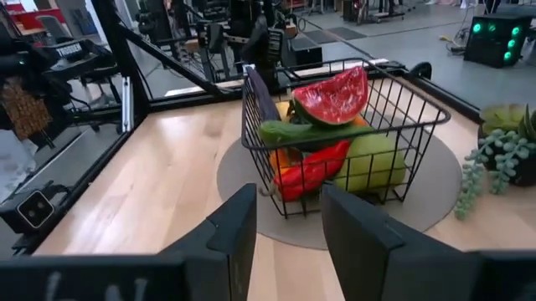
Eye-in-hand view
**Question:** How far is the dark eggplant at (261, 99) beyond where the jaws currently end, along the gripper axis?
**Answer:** 391 millimeters

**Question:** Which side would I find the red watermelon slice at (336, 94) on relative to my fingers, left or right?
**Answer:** right

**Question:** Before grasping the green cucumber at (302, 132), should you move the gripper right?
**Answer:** yes

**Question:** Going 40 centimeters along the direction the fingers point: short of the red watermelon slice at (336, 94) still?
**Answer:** no

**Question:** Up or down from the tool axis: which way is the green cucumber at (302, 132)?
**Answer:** down

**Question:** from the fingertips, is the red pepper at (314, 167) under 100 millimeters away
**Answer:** no

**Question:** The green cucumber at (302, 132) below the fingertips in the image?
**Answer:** no

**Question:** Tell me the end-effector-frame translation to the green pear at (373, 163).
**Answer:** 120 millimeters right; 77 millimeters down; 212 millimeters forward

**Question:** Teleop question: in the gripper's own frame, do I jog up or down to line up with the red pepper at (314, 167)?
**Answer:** down

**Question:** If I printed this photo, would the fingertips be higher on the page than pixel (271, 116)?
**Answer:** no

